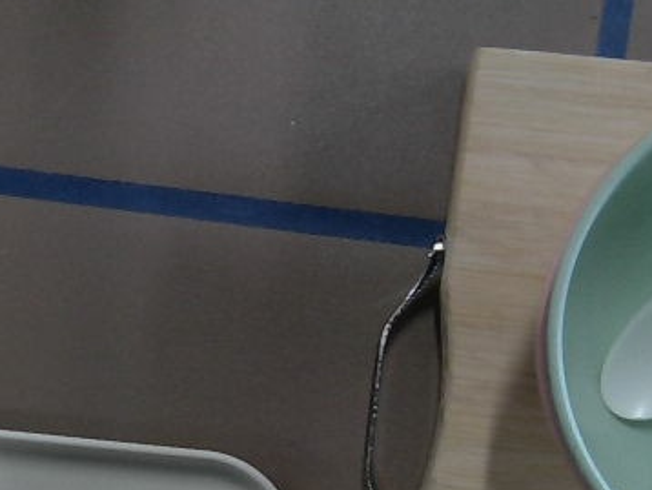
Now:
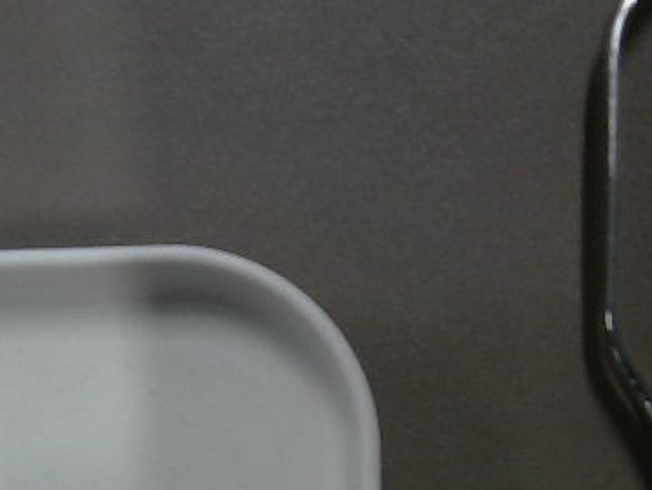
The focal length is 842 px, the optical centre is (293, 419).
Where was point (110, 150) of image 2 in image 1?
[136, 352]
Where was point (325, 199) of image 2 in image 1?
[240, 390]
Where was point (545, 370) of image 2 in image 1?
[341, 489]
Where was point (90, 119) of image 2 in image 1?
[128, 335]
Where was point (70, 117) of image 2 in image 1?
[118, 333]
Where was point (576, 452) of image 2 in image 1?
out of view
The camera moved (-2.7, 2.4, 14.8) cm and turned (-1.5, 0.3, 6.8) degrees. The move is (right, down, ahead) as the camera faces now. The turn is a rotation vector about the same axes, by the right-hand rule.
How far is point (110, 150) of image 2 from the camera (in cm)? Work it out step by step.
Match in image 1: (136, 352)
Lens distortion: small
With the camera's turn undone = (136, 352) rotated by (1.5, -0.3, -6.8) degrees = (123, 349)
Disparity in y = 349 - 150 = 199 px
Pixels from centre = 349 - 419 = -70 px
Depth = (focal length × move down - pixels from centre × move ahead) / disparity = (842 × 2.4 - (-70) × 14.8) / 199 = (2020.8 - (-1036)) / 199 = 3056.8 / 199 = 15.4 cm
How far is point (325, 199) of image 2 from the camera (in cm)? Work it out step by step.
Match in image 1: (240, 390)
Lens distortion: small
With the camera's turn undone = (240, 390) rotated by (1.5, -0.3, -6.8) degrees = (231, 375)
Disparity in y = 375 - 199 = 176 px
Pixels from centre = 375 - 419 = -44 px
Depth = (focal length × move down - pixels from centre × move ahead) / disparity = (842 × 2.4 - (-44) × 14.8) / 176 = (2020.8 - (-651.2)) / 176 = 2672 / 176 = 15.2 cm
